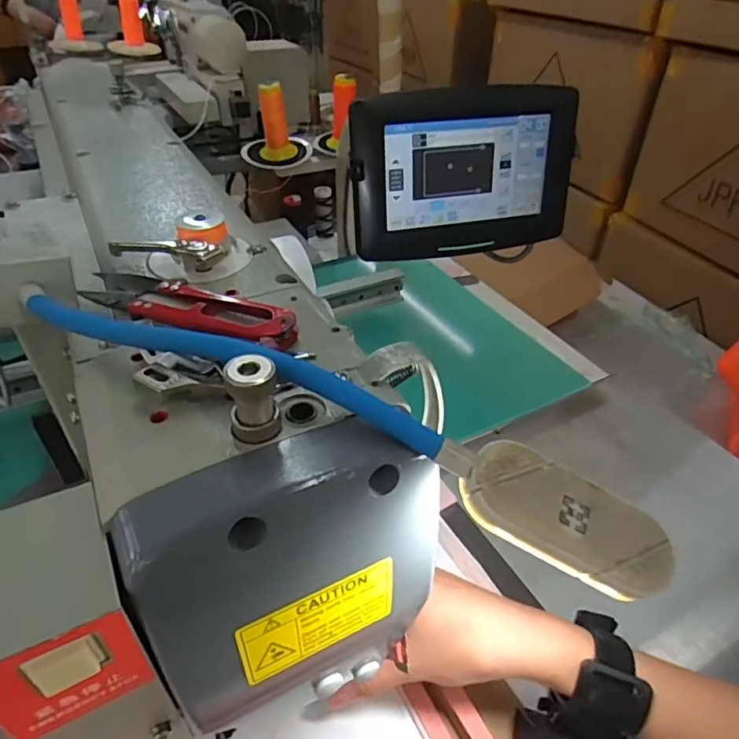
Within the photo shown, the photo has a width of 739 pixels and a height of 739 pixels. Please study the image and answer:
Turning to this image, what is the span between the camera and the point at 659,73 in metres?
1.17

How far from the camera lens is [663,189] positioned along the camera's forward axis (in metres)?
1.22

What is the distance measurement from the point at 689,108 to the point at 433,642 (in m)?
1.26

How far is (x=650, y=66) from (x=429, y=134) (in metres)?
1.03

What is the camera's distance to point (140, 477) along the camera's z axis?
0.18 metres

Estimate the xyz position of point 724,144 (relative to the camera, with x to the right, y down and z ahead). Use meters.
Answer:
(0.706, -0.448, 1.071)

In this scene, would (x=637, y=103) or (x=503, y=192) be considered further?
(x=637, y=103)

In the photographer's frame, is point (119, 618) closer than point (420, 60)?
Yes

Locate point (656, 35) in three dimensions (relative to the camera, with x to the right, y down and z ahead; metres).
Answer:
(0.609, -0.709, 1.144)

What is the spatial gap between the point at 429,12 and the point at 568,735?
2315 millimetres

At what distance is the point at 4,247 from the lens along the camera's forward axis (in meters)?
0.24

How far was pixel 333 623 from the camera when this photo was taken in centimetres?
20.9

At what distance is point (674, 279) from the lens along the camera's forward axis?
4.004ft

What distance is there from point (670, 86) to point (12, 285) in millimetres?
1357

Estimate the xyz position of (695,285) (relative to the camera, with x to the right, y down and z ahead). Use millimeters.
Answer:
(711, -183, 1174)

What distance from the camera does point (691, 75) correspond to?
1.11 metres

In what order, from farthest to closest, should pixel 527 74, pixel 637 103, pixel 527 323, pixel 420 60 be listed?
pixel 420 60 → pixel 527 74 → pixel 637 103 → pixel 527 323

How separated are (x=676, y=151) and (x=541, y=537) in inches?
50.73

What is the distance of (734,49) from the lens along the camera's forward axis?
1.04 meters

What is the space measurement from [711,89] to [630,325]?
49.2 cm

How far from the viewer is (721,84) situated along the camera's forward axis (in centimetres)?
106.6

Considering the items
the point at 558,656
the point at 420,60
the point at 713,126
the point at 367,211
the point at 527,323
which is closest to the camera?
the point at 558,656
